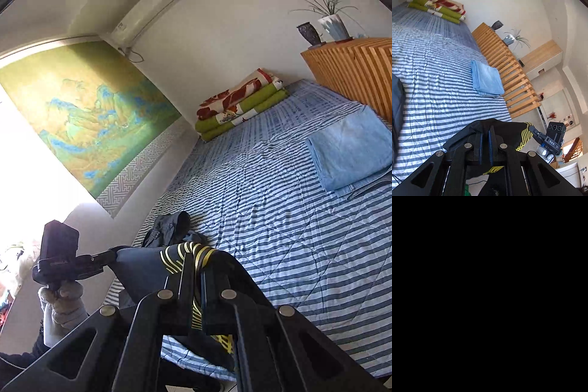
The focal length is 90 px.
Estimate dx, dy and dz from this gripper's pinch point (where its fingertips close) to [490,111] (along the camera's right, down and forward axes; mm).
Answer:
(11, 44, 448)

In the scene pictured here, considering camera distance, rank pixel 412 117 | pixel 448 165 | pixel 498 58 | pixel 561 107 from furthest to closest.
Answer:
pixel 561 107 > pixel 498 58 > pixel 412 117 > pixel 448 165

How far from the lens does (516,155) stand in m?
0.065

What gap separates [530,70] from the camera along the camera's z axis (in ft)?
9.369

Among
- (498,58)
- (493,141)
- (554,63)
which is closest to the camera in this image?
(493,141)

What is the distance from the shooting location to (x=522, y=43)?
230.9 centimetres

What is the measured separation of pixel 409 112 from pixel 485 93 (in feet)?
1.433

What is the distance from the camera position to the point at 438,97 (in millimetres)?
347

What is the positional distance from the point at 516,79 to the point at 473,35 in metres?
0.973

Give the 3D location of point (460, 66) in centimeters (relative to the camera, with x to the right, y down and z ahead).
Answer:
(-18.8, -20.5, 55.5)

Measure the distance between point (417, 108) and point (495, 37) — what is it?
41.19 inches

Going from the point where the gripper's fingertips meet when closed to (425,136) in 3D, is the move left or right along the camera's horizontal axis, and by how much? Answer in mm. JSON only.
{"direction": "left", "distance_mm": 206}

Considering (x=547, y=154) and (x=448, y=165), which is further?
(x=547, y=154)

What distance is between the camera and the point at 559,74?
3.607 m

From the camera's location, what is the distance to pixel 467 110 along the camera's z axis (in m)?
0.438

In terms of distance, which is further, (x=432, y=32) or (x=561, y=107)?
(x=561, y=107)

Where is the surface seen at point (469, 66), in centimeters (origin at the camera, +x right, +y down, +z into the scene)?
(-14.9, -22.8, 63.4)

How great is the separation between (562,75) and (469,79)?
489.8 centimetres

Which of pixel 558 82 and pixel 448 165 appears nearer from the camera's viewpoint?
pixel 448 165

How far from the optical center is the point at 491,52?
94.7cm

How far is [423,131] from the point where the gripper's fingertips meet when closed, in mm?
250

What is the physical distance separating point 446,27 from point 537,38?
269.7 centimetres

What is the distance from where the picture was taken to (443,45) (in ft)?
1.693

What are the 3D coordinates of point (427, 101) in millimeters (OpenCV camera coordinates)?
(-237, 10, 301)

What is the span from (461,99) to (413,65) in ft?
0.975

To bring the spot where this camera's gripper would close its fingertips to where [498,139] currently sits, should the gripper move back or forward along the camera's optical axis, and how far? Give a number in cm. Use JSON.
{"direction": "back", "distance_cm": 3.6}

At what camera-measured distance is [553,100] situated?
12.843 ft
